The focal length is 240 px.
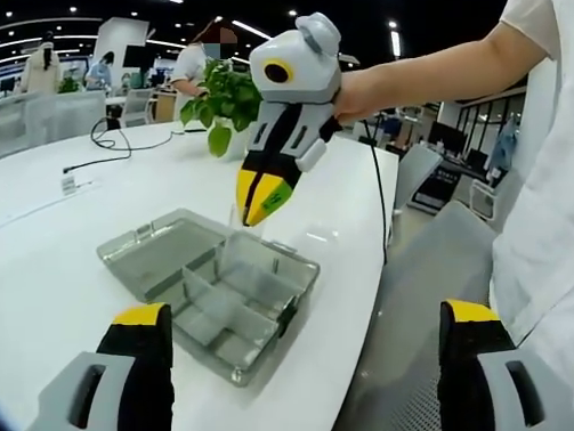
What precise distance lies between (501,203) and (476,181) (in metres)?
0.37

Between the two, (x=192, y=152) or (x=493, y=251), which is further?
(x=192, y=152)

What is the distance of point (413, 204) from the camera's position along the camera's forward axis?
9.101ft

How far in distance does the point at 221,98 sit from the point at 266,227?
0.44 m

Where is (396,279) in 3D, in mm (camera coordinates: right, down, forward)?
(158, 96, 317)

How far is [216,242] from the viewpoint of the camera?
317mm

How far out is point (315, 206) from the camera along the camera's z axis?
1.774 feet

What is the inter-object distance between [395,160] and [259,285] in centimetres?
132.2

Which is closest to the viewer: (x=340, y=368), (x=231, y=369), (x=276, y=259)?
(x=231, y=369)

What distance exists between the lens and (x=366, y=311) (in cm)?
28.0

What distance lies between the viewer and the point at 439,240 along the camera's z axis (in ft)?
0.91

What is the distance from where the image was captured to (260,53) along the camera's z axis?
17.4cm

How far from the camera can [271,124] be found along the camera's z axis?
228 millimetres

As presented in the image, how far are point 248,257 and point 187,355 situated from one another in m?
0.16

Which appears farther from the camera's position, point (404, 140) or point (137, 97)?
point (404, 140)

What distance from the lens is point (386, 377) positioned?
18.4 centimetres

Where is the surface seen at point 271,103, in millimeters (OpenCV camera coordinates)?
(-18, -118, 235)

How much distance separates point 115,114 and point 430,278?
3.32 metres

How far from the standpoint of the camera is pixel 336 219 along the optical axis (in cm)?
50.1

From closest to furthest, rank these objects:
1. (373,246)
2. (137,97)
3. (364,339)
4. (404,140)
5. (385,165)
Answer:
(364,339)
(373,246)
(385,165)
(137,97)
(404,140)

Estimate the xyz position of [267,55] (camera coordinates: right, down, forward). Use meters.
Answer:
(-0.019, -0.136, 0.172)

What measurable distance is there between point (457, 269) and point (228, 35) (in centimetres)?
171.8

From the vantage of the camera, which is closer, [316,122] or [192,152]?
[316,122]
